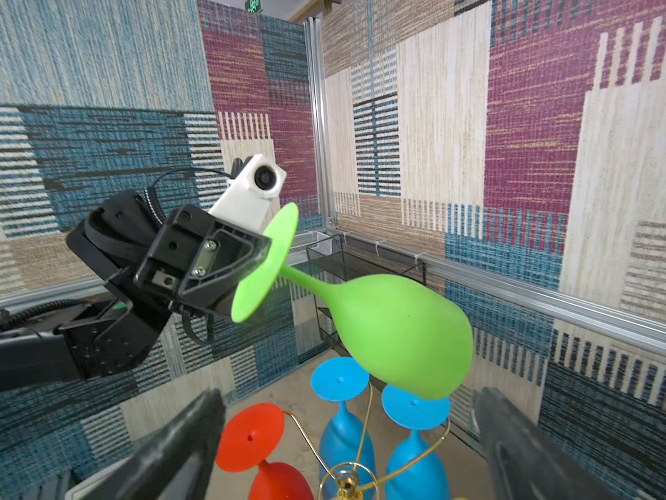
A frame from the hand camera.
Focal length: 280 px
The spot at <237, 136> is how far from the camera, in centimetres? 74.1 centimetres
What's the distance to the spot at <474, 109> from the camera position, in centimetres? 47.5 centimetres
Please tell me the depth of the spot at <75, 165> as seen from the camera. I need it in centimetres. 58.3 centimetres
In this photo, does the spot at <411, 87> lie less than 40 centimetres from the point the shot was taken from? No
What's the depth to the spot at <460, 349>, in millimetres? 203 millimetres
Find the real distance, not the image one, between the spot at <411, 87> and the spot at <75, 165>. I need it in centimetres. 68.4 centimetres
